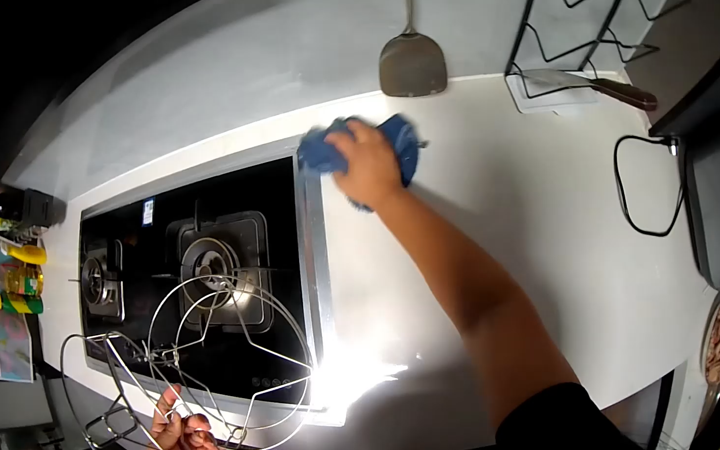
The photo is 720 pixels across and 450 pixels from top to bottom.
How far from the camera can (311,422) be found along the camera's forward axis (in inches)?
16.48

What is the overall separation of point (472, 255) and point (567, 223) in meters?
0.218

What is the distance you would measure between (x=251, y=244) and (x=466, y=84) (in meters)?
0.450

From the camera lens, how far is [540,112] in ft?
1.366

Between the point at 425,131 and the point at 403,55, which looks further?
the point at 425,131

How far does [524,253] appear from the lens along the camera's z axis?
1.283ft

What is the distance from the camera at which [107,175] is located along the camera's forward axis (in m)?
0.613

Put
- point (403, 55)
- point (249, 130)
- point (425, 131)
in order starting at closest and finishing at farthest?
point (403, 55)
point (425, 131)
point (249, 130)

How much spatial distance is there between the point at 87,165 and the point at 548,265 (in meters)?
1.147

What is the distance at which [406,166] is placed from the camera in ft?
1.457

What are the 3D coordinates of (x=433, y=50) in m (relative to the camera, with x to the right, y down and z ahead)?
(0.100, -0.228, 0.341)

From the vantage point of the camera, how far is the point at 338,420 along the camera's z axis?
0.415 m

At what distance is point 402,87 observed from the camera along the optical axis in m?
0.388

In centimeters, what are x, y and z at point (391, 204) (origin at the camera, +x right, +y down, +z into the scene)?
(4.0, -2.5, 38.1)

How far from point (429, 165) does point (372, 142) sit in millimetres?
98

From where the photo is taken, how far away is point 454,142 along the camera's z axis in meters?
0.445

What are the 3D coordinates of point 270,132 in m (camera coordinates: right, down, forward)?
(-0.160, -0.166, 0.507)

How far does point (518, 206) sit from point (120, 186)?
0.855 m

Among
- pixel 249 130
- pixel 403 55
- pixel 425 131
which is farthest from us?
pixel 249 130

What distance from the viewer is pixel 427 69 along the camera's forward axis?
36.3 centimetres

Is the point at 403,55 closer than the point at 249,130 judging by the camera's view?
Yes

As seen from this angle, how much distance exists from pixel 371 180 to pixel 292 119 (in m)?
0.207
